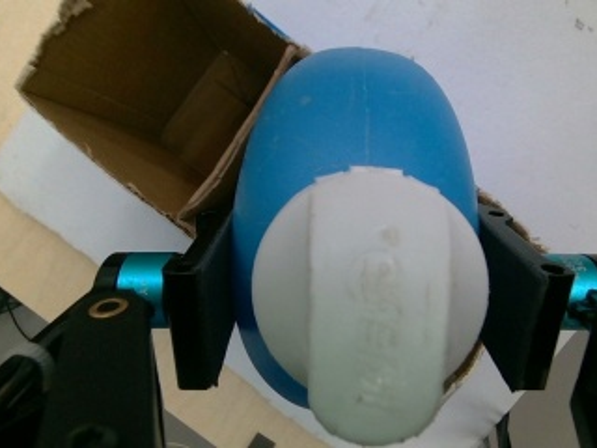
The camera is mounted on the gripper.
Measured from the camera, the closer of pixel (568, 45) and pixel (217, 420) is pixel (568, 45).
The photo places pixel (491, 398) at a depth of 35.1 centimetres.
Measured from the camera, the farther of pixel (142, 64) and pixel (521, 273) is pixel (142, 64).
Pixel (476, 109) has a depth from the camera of 32.8 centimetres.
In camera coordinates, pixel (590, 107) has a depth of 32.1 centimetres.
